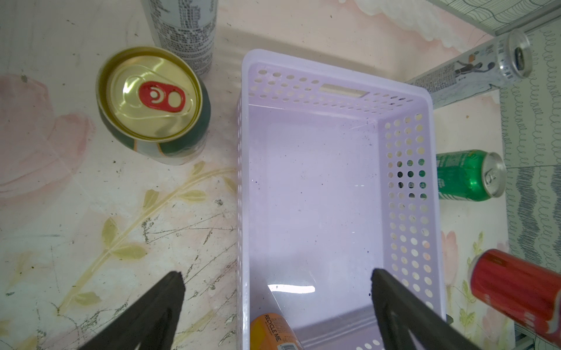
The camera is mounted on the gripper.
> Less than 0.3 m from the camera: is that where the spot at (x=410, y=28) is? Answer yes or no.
no
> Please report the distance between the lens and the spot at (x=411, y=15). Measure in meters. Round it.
0.39 m
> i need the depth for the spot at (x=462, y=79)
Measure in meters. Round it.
0.26 m
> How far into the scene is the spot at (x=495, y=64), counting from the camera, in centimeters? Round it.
23 cm
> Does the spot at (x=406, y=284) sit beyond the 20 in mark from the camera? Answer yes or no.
no
